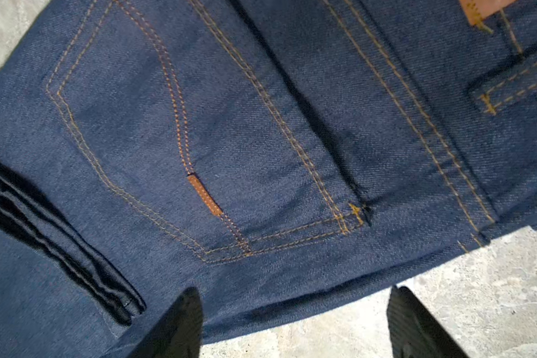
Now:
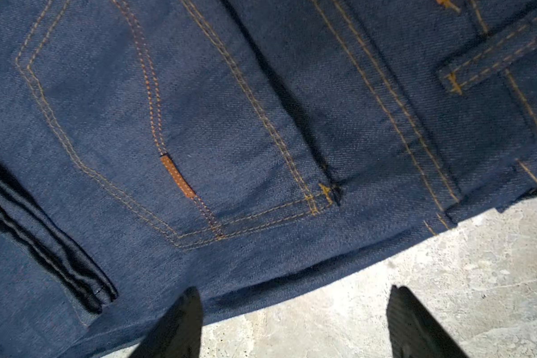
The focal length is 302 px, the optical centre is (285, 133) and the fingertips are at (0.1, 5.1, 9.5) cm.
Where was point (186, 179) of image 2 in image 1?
[213, 197]
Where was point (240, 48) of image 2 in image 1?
[267, 72]
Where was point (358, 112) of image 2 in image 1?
[387, 132]
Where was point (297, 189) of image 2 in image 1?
[326, 208]
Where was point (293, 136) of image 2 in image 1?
[322, 157]
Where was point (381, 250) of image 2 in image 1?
[412, 267]
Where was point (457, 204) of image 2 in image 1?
[493, 224]
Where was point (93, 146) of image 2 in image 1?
[122, 167]
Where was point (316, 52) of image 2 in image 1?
[346, 75]
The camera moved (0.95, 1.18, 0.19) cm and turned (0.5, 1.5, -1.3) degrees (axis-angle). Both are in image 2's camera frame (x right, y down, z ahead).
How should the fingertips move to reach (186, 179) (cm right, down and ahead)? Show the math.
Same point in image 1: (213, 197)
Lens distortion: small
Without the rotation = (213, 197) rotated by (-0.5, -1.5, 1.3) degrees = (203, 198)
Shift in y = 198 - 179 = 19 px
Pixels from centre = 198 - 133 = 65 px
Depth = (focal length × move down - pixels from centre × move ahead) / shift = (302 × 1.18 - 65 × 0.19) / 19 = (356.36 - 12.35) / 19 = 344.01 / 19 = 18.1 cm
Right of the camera ≈ -6.0 cm
Down from the camera ≈ 2.5 cm
From the fingertips = (right, down, depth) - fingertips = (-6.0, 2.5, 18.1) - (0.1, 5.1, 9.5) = (-6.1, -2.6, 8.6) cm
Between the fingers? no
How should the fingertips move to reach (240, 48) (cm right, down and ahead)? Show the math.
Same point in image 1: (267, 72)
Lens distortion: small
Without the rotation = (267, 72) rotated by (-0.5, -1.5, 1.3) degrees = (260, 74)
Shift in y = 74 - 48 = 26 px
Pixels from centre = 74 - 133 = -59 px
Depth = (focal length × move down - pixels from centre × move ahead) / shift = (302 × 1.18 - (-59) × 0.19) / 26 = (356.36 - (-11.21)) / 26 = 367.57 / 26 = 14.1 cm
Right of the camera ≈ -2.1 cm
Down from the camera ≈ -3.7 cm
From the fingertips = (right, down, depth) - fingertips = (-2.1, -3.7, 14.1) - (0.1, 5.1, 9.5) = (-2.2, -8.8, 4.6) cm
Between the fingers? no
